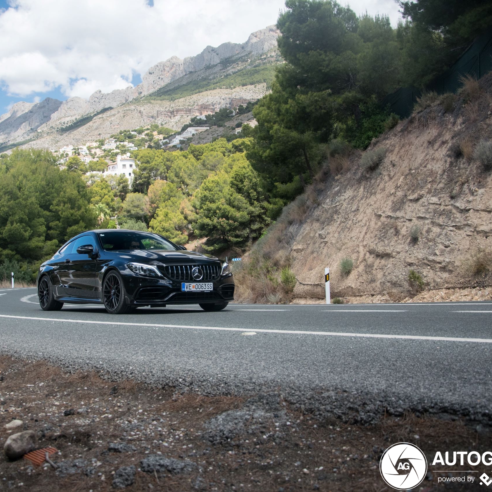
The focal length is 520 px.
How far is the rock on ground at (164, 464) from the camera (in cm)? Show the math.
Opposite edges: (140, 462), (196, 466)
Physical span ≈ 26.1 cm
Span in pixels = sqrt((196 - 140)^2 + (466 - 462)^2) = 56 px
Depth = focal length * physical span / span in pixels = 520 * 26.1 / 56 = 242.4 cm
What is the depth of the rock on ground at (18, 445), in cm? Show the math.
Opposite edges: (4, 452), (36, 436)
Physical span ≈ 18.9 cm
Span in pixels = sqrt((36 - 4)^2 + (452 - 436)^2) = 36 px
Depth = focal length * physical span / span in pixels = 520 * 18.9 / 36 = 273.0 cm
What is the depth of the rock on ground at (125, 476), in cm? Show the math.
Opposite edges: (113, 476), (134, 476)
Physical span ≈ 9.5 cm
Span in pixels = 134 - 113 = 21 px
Depth = focal length * physical span / span in pixels = 520 * 9.5 / 21 = 235.2 cm
